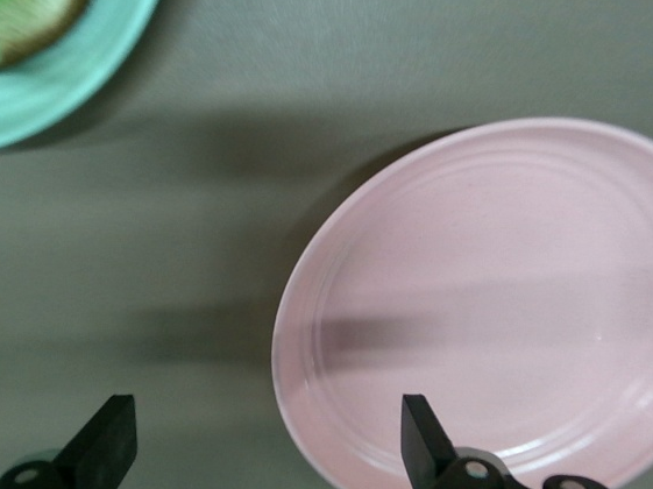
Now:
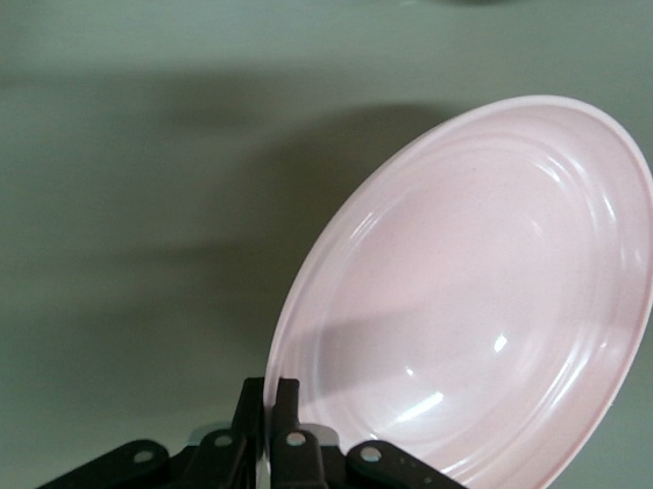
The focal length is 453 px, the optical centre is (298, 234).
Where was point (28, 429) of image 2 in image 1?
out of view
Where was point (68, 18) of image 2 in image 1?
out of view
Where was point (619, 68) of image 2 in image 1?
out of view
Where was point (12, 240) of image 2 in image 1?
[205, 274]
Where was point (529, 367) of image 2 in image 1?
out of view
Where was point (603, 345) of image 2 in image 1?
out of view
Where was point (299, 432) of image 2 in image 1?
on the gripper
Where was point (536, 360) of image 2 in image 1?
out of view
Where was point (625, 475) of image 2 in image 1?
out of view
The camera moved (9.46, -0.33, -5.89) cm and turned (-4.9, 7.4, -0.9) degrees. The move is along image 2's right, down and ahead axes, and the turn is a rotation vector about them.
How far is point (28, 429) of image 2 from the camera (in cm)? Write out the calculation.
Same point in image 1: out of view, so can't triangulate
Estimated depth ≈ 30.5 cm
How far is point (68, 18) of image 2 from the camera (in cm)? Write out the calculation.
Same point in image 1: out of view, so can't triangulate
Estimated depth ≈ 21.4 cm
